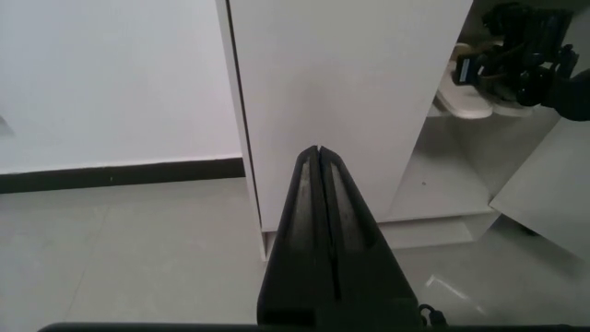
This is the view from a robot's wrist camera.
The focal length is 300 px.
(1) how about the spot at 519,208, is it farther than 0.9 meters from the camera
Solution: No.
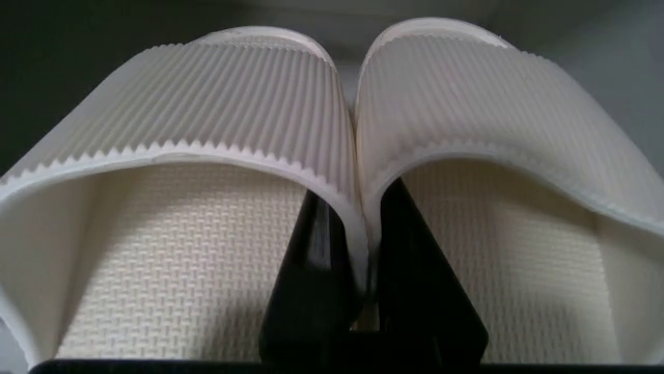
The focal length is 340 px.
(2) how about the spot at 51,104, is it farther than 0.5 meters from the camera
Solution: No.
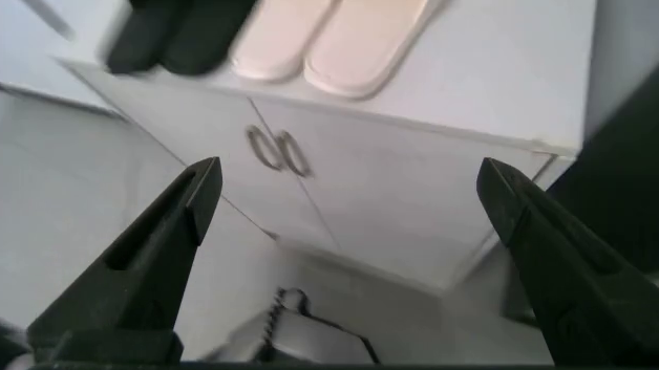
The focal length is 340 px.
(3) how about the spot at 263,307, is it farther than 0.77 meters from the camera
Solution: Yes.
